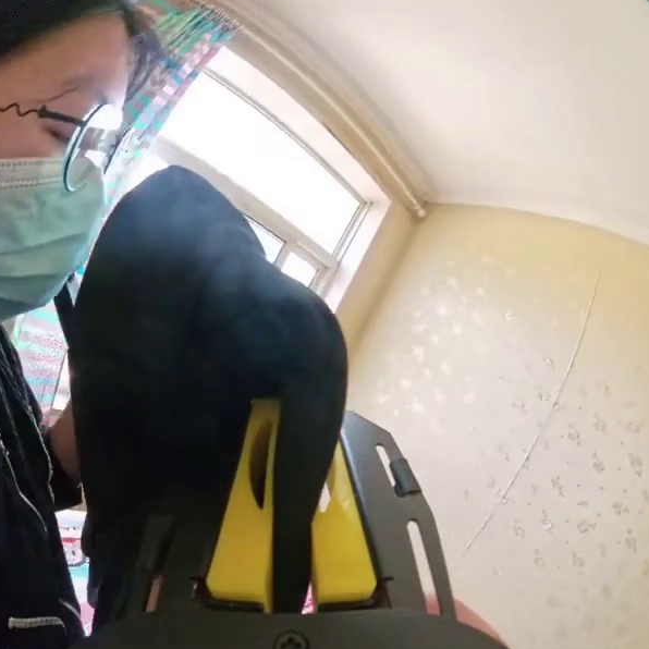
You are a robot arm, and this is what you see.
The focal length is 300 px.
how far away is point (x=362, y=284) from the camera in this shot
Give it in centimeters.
Around 205.9 centimeters
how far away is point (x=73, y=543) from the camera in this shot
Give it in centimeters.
Around 66.4 centimeters
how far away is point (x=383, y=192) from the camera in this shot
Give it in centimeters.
Around 198.4 centimeters
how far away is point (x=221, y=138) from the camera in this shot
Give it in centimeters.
Around 148.5 centimeters
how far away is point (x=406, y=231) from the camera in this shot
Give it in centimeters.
Around 220.9 centimeters
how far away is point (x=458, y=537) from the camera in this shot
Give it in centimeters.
Around 111.9 centimeters
